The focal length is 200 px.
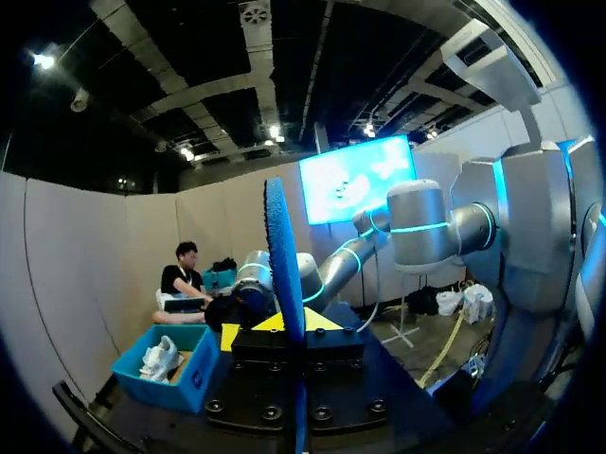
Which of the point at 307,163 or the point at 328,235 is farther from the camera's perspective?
the point at 328,235

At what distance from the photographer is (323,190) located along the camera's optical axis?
70.15 inches

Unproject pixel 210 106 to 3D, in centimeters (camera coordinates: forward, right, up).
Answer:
(402.8, -232.9, 322.8)

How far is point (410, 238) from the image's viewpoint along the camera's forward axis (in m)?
0.33

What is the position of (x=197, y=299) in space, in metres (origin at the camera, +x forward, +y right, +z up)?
(1.387, -0.832, -0.542)

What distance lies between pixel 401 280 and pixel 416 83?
5.09 metres

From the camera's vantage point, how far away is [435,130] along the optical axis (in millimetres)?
5338

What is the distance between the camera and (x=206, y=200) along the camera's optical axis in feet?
7.89

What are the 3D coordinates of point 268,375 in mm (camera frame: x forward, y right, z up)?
(67, -14, -60)

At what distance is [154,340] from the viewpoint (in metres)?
0.60

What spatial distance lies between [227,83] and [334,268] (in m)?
4.77

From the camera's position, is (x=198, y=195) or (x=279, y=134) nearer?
(x=198, y=195)

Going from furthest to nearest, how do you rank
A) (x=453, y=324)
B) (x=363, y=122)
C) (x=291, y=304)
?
(x=363, y=122) → (x=453, y=324) → (x=291, y=304)

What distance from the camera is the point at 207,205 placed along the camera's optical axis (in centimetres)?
240.4

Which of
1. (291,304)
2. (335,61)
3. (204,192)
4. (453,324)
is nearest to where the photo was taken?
(291,304)

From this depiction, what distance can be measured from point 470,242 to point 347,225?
1.78m

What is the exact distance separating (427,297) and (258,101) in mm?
5363

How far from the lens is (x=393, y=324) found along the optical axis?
1846 mm

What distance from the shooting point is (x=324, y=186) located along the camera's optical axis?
5.807 ft

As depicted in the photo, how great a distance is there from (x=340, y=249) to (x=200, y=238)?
7.567ft

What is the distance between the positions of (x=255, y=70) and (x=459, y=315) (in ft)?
17.80

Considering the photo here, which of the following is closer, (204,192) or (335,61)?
(204,192)

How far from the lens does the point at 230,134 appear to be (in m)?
5.49
